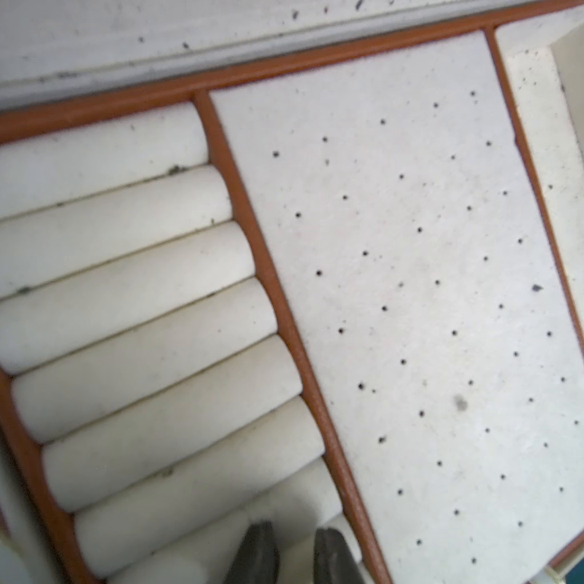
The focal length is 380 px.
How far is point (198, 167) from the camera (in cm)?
9.0
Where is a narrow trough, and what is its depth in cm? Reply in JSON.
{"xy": [573, 236], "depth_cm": 14.6}
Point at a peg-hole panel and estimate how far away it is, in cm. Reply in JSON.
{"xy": [418, 309], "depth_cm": 10.5}
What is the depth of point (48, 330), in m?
0.076
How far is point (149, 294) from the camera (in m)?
0.082
